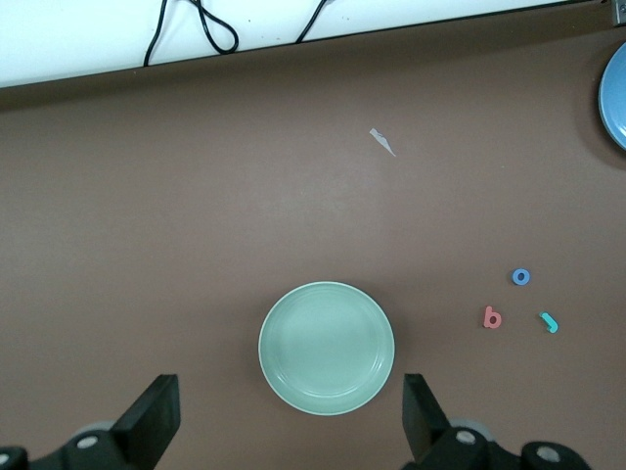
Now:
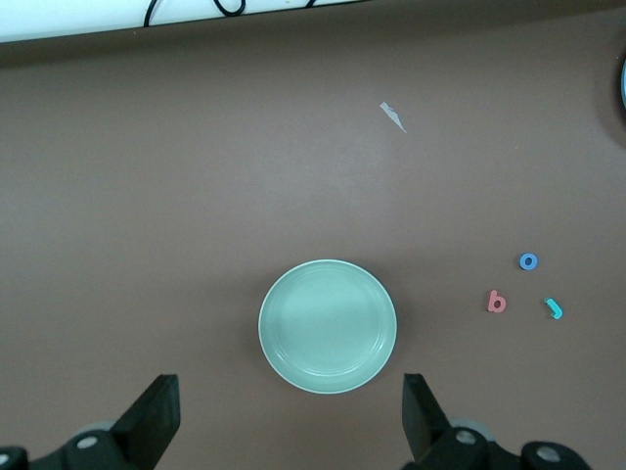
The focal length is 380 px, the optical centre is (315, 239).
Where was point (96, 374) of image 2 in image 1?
[99, 402]
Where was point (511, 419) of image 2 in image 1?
[513, 436]
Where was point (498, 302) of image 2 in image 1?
[493, 317]
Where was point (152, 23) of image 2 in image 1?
[151, 62]
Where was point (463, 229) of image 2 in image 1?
[455, 247]
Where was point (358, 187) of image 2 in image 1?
[351, 210]
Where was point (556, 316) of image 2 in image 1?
[552, 330]
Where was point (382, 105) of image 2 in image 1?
[372, 131]
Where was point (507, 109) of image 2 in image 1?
[491, 130]
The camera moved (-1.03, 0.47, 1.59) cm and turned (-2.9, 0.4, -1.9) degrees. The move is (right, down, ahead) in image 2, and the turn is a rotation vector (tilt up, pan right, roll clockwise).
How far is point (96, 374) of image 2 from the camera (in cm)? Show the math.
Match in image 1: (99, 402)
Lens distortion: small
With the camera's turn undone = (99, 402) rotated by (2.9, -0.4, 1.9) degrees = (95, 373)
Shift in x = 95 - 96 = -1 px, too small to triangulate
Depth ~ 58.0 cm
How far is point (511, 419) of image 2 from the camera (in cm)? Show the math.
Match in image 1: (513, 436)
Lens distortion: small
With the camera's turn undone = (513, 436) rotated by (2.9, -0.4, 1.9) degrees = (499, 418)
Shift in x = 499 - 511 = -12 px
Pixels from centre = 499 - 315 = 184 px
Depth = (focal length * move right - pixels from centre * move ahead) / shift = (380 * (-1.03) - 184 * 1.59) / (-12) = (-391.4 - 292.56) / (-12) = -683.96 / (-12) = 57.0 cm
